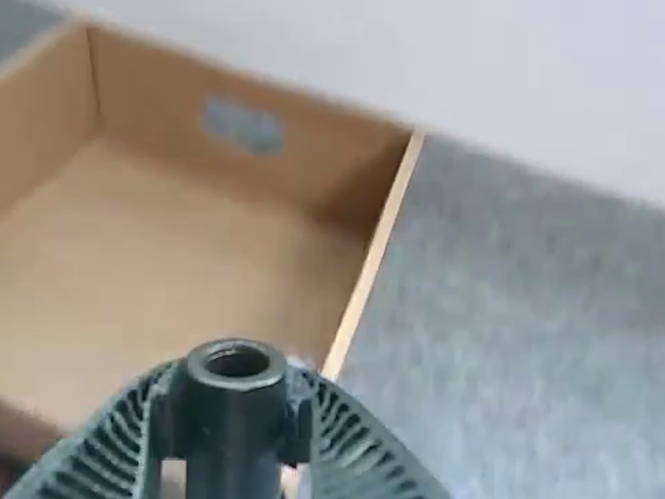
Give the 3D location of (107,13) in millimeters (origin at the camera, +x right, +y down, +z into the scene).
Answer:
(-165, -173, 453)

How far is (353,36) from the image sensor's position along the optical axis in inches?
15.64

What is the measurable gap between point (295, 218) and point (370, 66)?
5.00 inches

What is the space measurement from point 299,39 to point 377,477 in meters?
0.37

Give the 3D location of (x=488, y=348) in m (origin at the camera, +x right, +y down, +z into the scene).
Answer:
(0.077, 0.049, 0.306)

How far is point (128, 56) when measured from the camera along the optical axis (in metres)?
0.33

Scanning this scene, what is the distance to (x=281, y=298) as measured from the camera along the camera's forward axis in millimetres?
304

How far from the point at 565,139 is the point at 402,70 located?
0.362 ft

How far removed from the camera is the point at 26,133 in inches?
11.94

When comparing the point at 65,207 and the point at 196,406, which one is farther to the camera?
the point at 65,207

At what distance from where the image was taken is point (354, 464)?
93mm

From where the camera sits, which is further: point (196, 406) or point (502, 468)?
point (502, 468)

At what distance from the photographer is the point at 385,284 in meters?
0.32

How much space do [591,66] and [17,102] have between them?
30.4cm

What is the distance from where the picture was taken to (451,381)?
0.29m

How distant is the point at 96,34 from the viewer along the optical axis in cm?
32.3

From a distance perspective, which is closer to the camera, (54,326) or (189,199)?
(54,326)

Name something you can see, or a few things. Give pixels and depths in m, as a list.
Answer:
- black sleeve [231, 462]: 0.108 m
